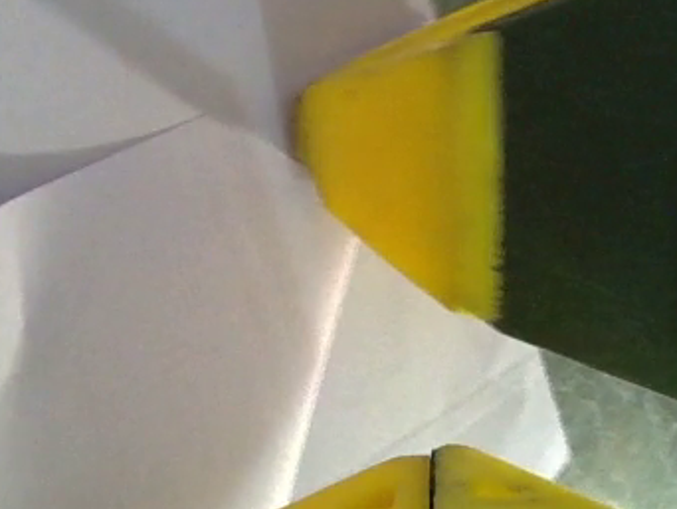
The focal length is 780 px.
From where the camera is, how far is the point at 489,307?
9.1 centimetres

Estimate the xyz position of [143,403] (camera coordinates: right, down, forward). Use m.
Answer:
(-0.025, 0.019, 0.106)

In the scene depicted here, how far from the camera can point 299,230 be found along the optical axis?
0.384 ft

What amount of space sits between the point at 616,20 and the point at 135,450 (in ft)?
0.26

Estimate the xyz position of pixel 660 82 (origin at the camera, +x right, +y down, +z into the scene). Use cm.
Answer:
(3.3, -1.8, 7.6)

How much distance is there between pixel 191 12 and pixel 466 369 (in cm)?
7.7

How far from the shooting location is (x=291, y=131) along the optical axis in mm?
114

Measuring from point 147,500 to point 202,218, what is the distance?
1.47 inches

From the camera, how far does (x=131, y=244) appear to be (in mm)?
103

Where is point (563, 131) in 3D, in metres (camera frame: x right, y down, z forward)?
(0.024, -0.013, 0.081)

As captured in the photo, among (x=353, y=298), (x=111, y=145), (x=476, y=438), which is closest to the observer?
(x=111, y=145)

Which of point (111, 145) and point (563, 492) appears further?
point (111, 145)

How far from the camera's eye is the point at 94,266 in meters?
0.10

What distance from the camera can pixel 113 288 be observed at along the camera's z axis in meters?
0.10

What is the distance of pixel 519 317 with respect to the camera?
0.09 meters

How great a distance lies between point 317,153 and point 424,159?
0.081 feet

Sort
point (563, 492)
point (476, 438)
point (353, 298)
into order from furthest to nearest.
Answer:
point (476, 438) > point (353, 298) > point (563, 492)

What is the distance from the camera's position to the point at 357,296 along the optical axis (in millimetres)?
125

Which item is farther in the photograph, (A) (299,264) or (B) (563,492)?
(A) (299,264)

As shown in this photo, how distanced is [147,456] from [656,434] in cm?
12.7

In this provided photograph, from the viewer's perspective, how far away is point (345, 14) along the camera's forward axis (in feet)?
0.39

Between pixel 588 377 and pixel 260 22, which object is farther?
pixel 588 377

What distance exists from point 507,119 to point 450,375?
0.221 ft
